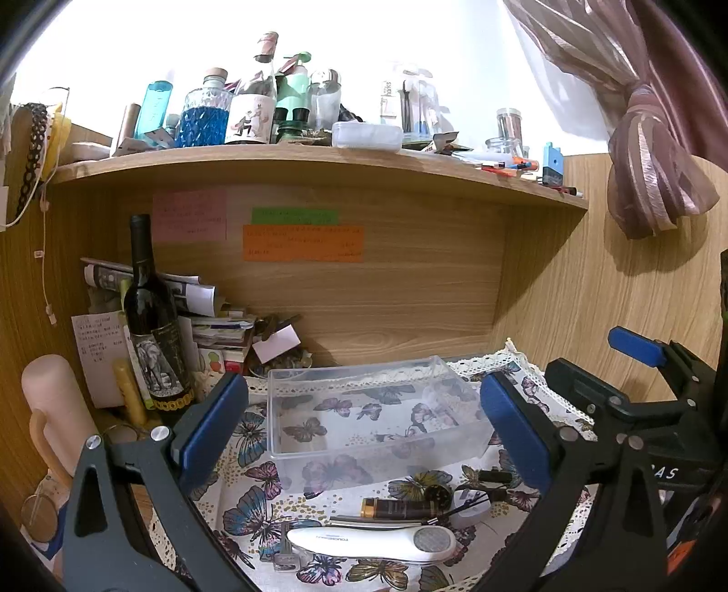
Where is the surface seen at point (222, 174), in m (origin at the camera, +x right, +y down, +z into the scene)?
(-0.174, -0.147, 0.289)

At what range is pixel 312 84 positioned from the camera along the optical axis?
303 millimetres

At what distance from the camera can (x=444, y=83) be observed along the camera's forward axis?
450mm

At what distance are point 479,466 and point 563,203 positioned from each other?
15.12 inches

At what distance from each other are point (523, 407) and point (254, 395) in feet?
1.269

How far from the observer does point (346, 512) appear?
0.734ft

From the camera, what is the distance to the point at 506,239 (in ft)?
1.800

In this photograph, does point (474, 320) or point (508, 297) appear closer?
point (508, 297)

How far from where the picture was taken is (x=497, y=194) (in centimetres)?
36.6

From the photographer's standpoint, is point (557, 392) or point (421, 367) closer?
point (557, 392)

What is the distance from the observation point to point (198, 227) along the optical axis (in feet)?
1.327

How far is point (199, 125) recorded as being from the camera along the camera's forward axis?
0.217m

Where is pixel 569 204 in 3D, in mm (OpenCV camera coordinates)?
(307, -134, 321)

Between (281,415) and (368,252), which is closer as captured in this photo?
(281,415)

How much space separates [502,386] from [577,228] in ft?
1.412

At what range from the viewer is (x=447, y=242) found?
20.68 inches

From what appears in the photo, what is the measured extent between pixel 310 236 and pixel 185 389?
0.310 m

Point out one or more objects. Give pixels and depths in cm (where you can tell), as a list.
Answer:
- butterfly cloth (255, 510): 20.7 cm
- pale cylinder (54, 410)
- clear plastic box (373, 419)
- dark wine bottle (152, 328): 25.1 cm
- crowded shelf (318, 160): 23.2 cm
